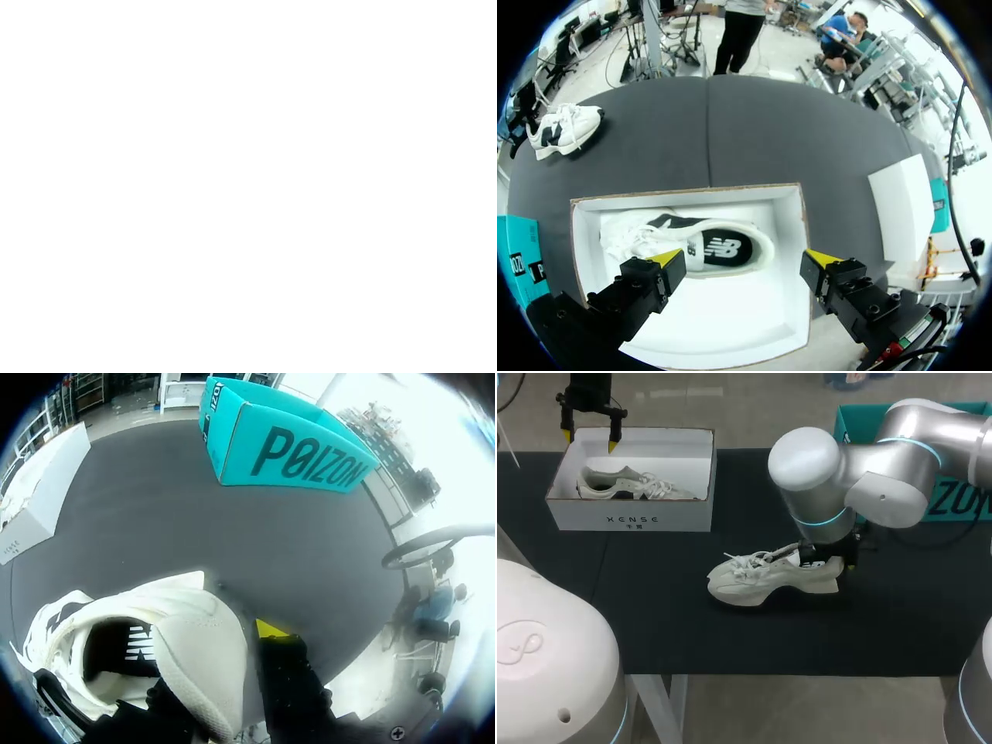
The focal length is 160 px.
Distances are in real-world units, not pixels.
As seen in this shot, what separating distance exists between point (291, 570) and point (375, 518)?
462mm

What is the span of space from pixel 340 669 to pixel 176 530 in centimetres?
37.3

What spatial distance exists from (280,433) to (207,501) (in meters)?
0.16

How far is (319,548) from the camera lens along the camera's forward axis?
28.2 cm

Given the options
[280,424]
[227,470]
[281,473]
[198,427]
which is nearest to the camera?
[280,424]

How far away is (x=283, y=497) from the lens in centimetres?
29.8

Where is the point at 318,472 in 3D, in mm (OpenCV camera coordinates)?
(160, -187, 281)

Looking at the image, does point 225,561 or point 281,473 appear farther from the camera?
point 281,473

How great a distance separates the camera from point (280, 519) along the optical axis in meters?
0.28

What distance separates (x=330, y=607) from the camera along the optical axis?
0.818ft

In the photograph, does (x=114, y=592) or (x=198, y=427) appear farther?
(x=198, y=427)

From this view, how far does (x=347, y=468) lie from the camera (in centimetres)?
27.5

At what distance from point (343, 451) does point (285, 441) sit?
0.449 ft

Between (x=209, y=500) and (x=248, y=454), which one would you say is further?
(x=209, y=500)

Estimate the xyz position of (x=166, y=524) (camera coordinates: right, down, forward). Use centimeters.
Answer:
(-11.1, -5.3, 21.8)

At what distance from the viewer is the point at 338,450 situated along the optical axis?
0.717 feet

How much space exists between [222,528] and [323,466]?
0.808 feet

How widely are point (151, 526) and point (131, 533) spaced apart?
3.3 centimetres

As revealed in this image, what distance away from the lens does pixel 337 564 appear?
11.22 inches

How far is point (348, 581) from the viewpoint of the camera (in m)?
0.28

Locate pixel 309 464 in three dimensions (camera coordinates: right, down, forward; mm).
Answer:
(127, -184, 255)

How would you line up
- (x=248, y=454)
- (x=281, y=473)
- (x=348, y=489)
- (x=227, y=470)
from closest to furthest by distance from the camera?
(x=248, y=454)
(x=227, y=470)
(x=281, y=473)
(x=348, y=489)

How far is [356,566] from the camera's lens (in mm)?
303
